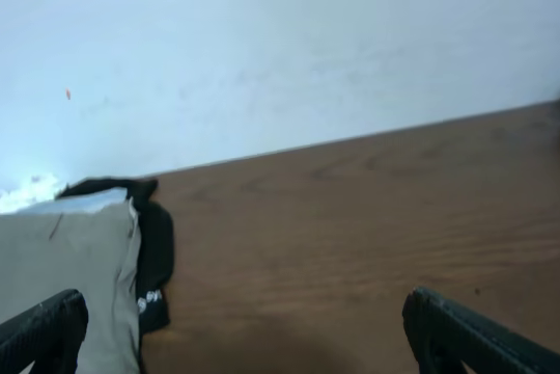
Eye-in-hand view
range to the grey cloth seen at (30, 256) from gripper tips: 40.7 cm
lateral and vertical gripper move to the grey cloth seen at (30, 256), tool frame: 26.2 cm left, 18.0 cm down
